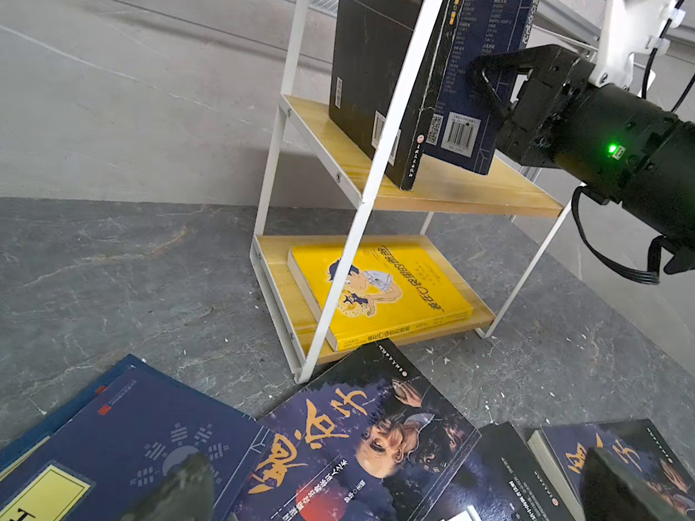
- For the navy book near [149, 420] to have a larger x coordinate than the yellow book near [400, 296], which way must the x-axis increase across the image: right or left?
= left
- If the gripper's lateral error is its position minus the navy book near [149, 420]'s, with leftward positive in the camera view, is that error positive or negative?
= negative
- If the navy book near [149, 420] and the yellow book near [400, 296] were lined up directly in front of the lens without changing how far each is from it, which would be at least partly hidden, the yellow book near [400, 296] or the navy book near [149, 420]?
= the yellow book
